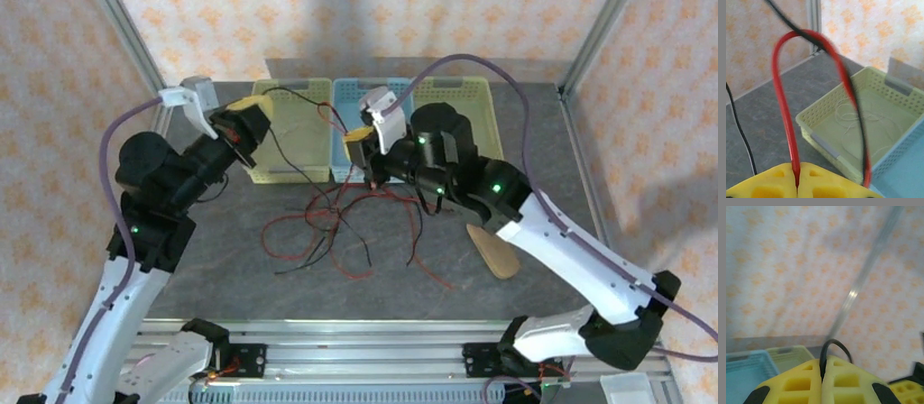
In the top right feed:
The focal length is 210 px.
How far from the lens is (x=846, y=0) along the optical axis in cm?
69.7

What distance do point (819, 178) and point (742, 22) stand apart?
671mm

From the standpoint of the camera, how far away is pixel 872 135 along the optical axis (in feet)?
1.887

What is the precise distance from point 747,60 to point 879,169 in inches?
21.44

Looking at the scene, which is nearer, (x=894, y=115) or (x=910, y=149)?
(x=910, y=149)

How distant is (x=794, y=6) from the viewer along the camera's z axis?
745 millimetres

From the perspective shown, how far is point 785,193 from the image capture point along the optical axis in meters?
0.068

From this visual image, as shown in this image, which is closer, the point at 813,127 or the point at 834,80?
the point at 813,127

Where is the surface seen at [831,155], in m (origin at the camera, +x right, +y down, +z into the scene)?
(0.013, 0.117, 0.452)

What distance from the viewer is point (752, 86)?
795 mm

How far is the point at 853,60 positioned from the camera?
81.8cm

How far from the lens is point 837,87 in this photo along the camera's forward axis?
58.7 centimetres

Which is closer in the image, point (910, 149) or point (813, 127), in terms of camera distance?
point (910, 149)

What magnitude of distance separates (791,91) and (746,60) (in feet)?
0.653

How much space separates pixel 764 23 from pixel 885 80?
429mm

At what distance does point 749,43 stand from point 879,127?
487mm

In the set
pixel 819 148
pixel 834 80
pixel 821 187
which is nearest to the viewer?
pixel 821 187

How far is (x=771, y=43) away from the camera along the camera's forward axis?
0.756 m

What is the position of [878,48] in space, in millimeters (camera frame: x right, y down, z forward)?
(169, -163, 706)

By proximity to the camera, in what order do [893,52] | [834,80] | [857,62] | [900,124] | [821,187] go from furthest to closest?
[857,62]
[834,80]
[893,52]
[900,124]
[821,187]

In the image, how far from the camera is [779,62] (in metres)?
0.834

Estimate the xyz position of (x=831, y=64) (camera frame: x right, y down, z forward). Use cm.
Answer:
(2.2, -12.7, 80.1)

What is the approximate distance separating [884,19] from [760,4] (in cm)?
38.2
